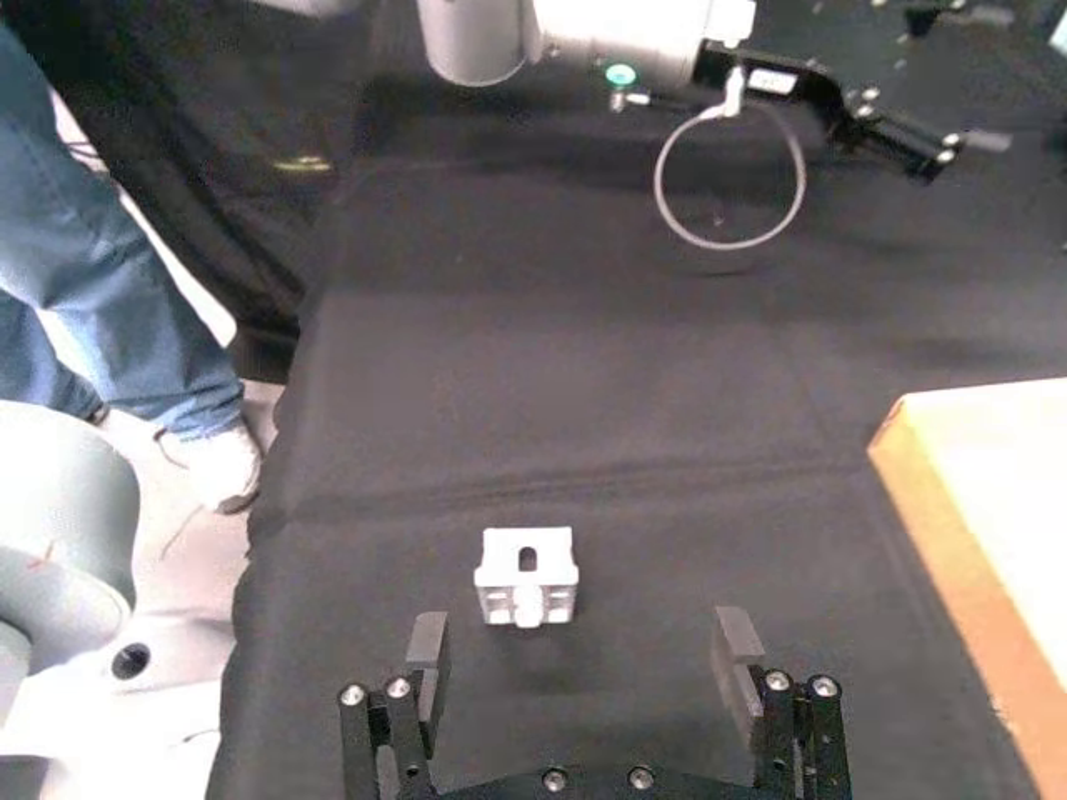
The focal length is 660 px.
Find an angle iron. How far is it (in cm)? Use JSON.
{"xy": [529, 577], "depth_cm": 22.6}
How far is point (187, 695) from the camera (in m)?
0.583
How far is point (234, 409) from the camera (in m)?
1.078
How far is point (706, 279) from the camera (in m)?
0.378
